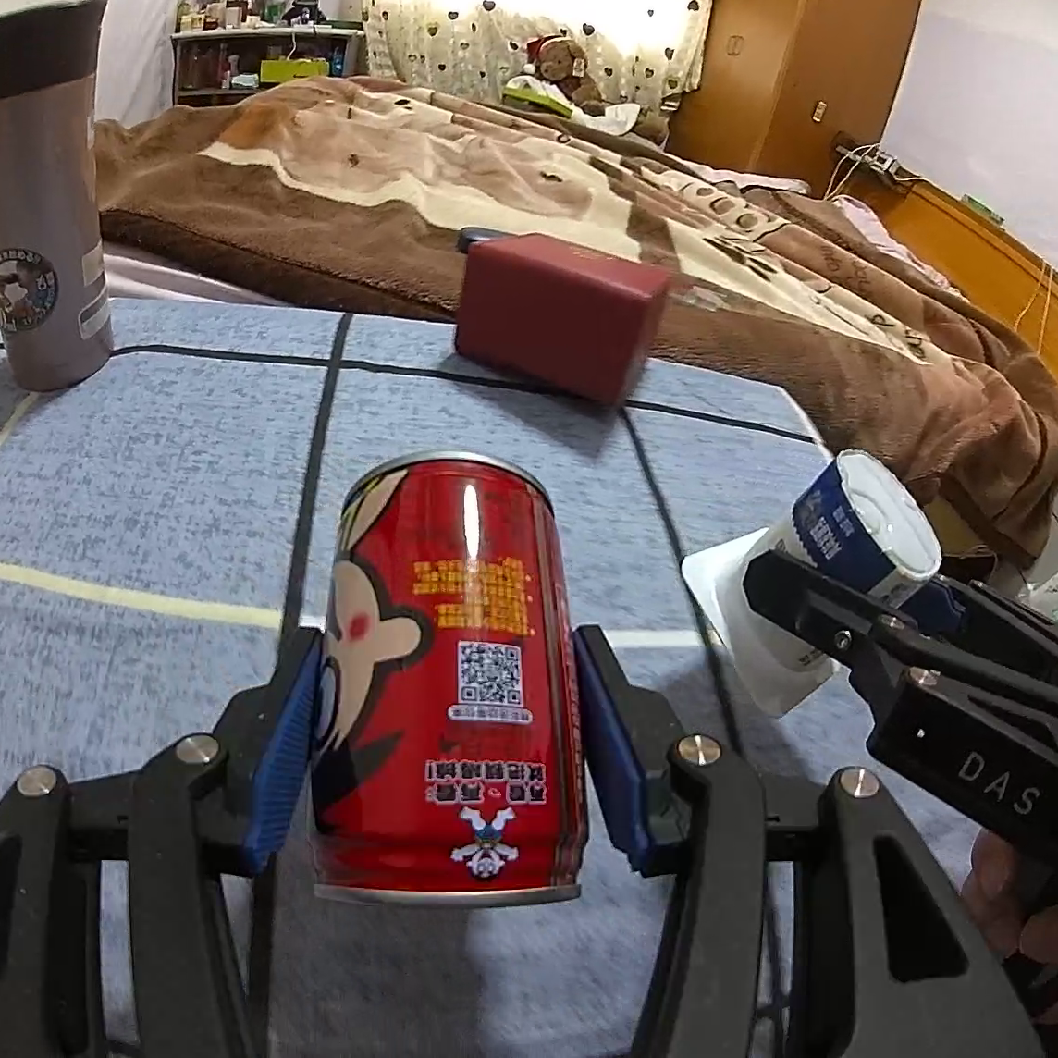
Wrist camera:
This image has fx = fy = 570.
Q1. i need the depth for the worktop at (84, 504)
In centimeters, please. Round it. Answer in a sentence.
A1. The worktop at (84, 504) has a depth from the camera of 20cm.

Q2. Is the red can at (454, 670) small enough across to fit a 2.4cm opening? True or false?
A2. False

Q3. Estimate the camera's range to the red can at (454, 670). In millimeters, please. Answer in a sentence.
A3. The distance between the lens and the red can at (454, 670) is 90mm.

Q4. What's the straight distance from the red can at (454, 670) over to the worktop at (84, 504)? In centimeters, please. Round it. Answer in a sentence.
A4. In the real scene, the red can at (454, 670) and the worktop at (84, 504) are separated by 19cm, point to point.

